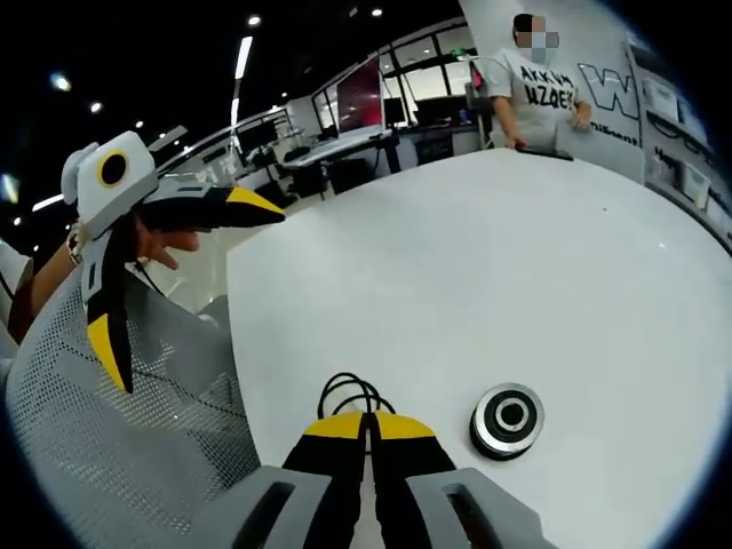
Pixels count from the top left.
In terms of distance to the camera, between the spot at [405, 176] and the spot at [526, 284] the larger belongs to the spot at [405, 176].
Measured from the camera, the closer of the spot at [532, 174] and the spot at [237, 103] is the spot at [532, 174].
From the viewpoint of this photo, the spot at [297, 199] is 3.3 m away.
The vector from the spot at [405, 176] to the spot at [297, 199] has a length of 3.2 m.
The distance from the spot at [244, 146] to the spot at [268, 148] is 0.4 m.
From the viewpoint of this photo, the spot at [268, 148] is 2.9 m away.
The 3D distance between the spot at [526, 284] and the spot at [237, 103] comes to 5.4 m.
